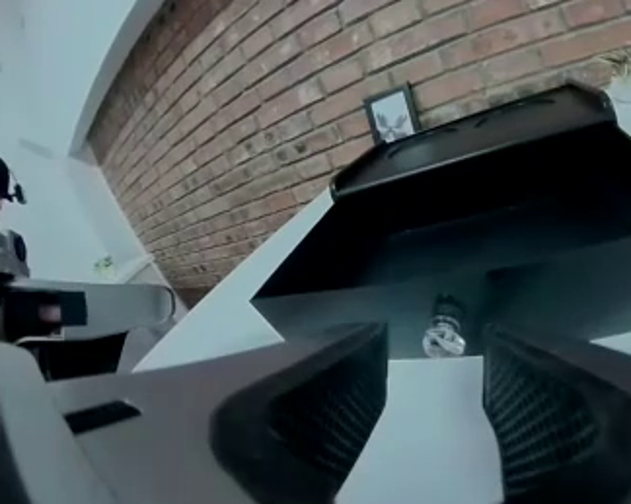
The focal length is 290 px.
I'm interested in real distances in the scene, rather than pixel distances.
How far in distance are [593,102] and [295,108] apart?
676 mm

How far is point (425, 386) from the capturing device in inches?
5.62

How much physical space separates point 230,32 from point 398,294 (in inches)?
33.30

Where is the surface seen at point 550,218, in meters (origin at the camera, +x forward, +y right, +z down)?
(0.167, 0.168, -0.017)

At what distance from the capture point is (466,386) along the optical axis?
0.129 m

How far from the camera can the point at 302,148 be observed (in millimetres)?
756

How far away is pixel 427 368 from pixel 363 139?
59.0cm

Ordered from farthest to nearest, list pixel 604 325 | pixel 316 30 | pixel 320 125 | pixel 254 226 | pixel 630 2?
pixel 254 226 > pixel 320 125 > pixel 316 30 > pixel 630 2 > pixel 604 325

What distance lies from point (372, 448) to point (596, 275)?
126 millimetres

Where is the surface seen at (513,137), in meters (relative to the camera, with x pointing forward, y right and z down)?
(0.163, 0.135, -0.079)

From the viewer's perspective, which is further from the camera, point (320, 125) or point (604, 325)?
point (320, 125)

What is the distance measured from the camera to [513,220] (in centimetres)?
19.1

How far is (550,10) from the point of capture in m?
0.276

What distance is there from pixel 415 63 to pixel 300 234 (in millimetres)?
395

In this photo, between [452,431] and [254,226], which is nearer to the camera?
[452,431]

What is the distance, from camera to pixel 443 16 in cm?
39.4

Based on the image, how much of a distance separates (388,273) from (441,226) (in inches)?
2.44

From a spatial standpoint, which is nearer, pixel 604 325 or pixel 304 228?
pixel 604 325

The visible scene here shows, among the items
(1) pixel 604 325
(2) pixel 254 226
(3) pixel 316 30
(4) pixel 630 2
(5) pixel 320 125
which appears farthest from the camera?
(2) pixel 254 226

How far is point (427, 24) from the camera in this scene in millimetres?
418

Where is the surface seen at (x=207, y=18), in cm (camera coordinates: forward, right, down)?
(69.8, -35.6, -60.6)

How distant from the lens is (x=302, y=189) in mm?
838

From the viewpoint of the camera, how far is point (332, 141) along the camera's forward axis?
0.692m
